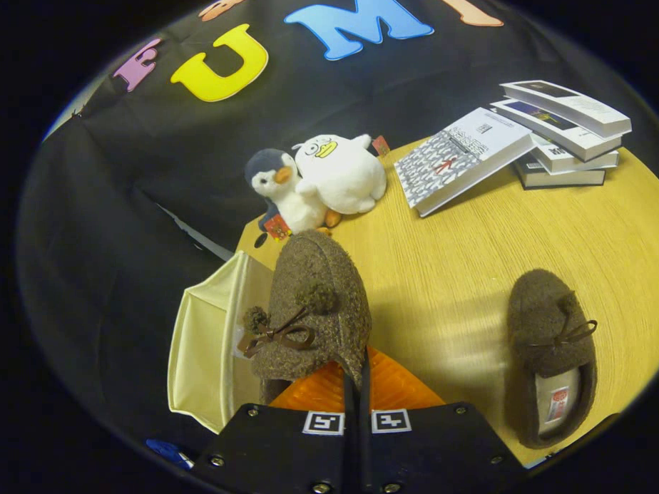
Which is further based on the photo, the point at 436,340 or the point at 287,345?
the point at 436,340

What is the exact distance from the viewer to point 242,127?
618mm

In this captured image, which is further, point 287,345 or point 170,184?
point 170,184

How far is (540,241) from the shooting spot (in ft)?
0.699

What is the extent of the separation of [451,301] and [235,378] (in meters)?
0.268

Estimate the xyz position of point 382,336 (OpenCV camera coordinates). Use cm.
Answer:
(7.1, 14.1, 29.3)

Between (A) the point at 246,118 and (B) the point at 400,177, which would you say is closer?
(B) the point at 400,177

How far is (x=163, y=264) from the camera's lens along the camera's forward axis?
0.739 metres

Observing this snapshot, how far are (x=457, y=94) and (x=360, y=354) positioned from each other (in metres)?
0.769

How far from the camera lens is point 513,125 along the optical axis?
231 mm

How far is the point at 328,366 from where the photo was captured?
110 mm

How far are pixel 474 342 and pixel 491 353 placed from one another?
1.07 inches

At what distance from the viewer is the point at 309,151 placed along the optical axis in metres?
0.421

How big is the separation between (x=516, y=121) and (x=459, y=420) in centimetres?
47.8

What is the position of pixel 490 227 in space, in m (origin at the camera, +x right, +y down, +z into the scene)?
(0.227, -0.035, 0.276)

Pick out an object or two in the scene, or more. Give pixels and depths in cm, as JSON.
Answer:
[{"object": "box", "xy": [207, 349], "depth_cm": 32.6}]

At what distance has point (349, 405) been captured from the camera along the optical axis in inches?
2.95

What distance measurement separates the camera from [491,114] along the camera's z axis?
0.931 feet
